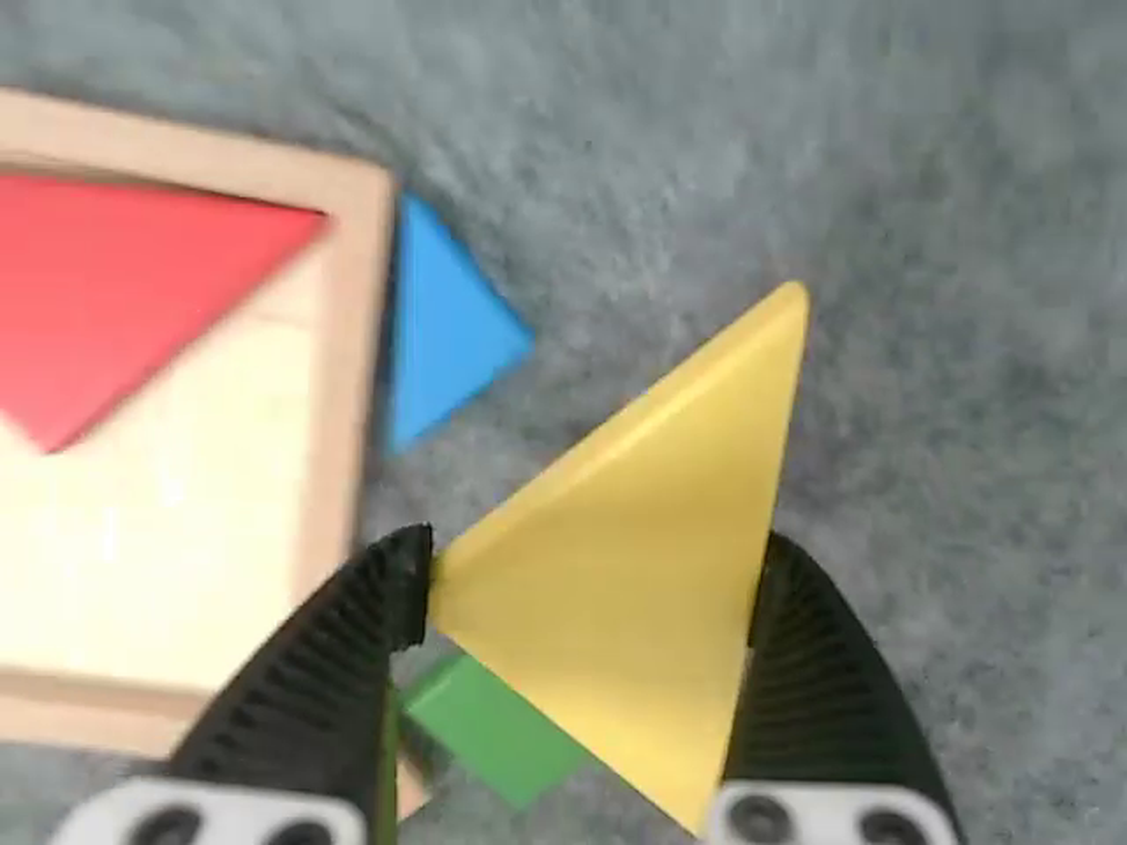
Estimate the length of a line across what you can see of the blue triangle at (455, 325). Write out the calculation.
Actual size ≈ 2.5 cm
Edges: (394, 321), (529, 330)
Size in the image = √((529 − 394)² + (330 − 321)²) = 135 px
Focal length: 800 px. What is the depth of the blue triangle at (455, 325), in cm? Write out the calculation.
Distance = focal length × actual size / size in the image = 800 × 2.5 / 135 = 14.8 cm
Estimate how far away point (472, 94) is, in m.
0.15
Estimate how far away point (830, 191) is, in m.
0.15
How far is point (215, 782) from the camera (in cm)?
7.5
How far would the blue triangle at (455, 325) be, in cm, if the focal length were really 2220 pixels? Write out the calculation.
Distance = focal length × actual size / size in the image = 2220 × 2.5 / 135 = 41.1 cm
